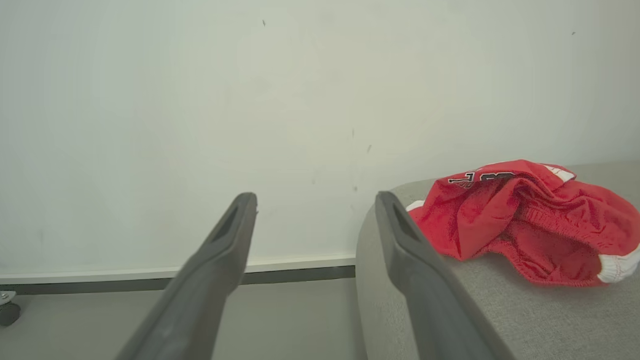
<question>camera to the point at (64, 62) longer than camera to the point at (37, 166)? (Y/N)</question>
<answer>N.</answer>
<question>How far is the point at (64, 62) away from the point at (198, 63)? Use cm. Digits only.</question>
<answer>25.0</answer>
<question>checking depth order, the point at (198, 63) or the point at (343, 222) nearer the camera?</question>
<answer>point at (198, 63)</answer>
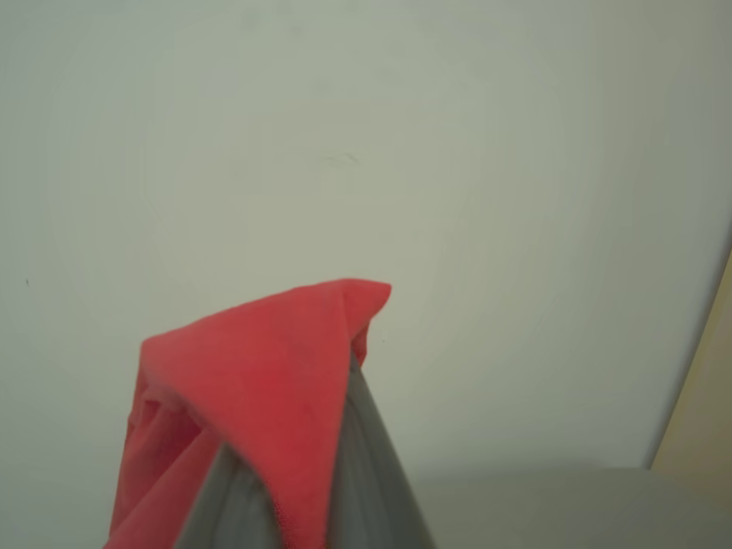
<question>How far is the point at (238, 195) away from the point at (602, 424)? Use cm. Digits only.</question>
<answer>89.0</answer>
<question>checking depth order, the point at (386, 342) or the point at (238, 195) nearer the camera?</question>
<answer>point at (238, 195)</answer>
